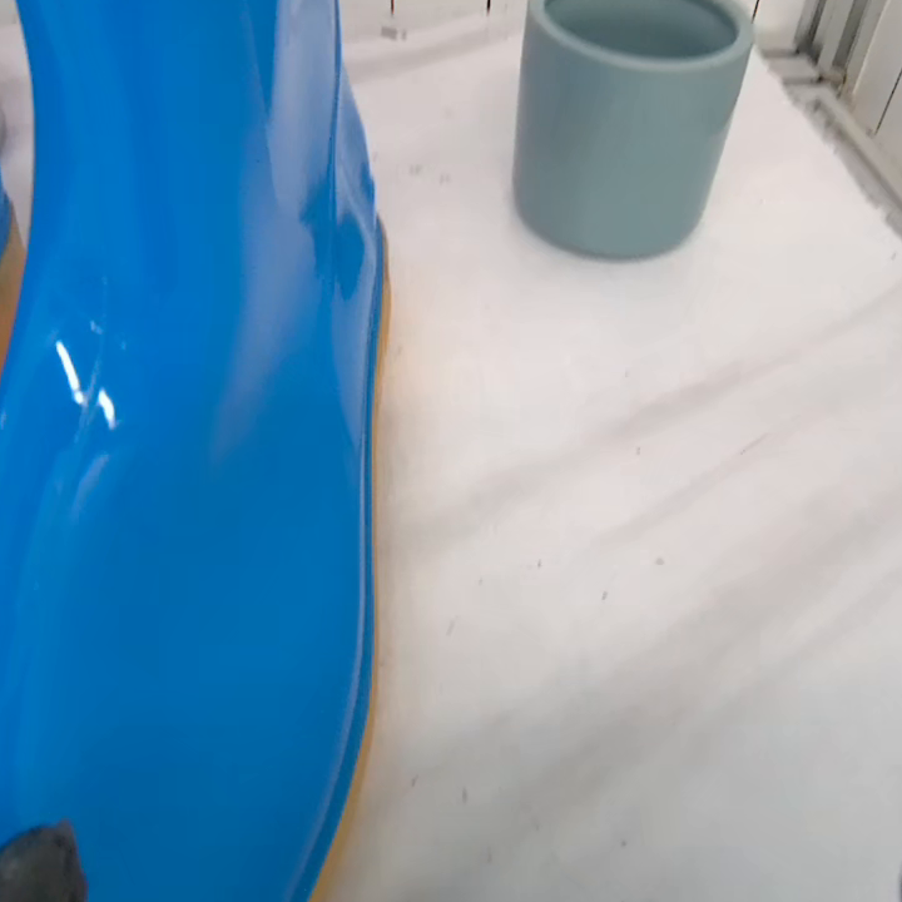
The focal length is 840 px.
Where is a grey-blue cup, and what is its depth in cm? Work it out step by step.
Location: (658, 104)
Endpoints: (519, 98), (727, 125)
Size in the image = √((727 - 519)² + (125 - 98)²) = 210 px
Actual size ≈ 7.1 cm
Depth = focal length · actual size / size in the image = 840 · 7.1 / 210 = 28.4 cm
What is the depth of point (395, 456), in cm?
24.6
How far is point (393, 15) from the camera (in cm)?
44.4
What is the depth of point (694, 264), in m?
0.318
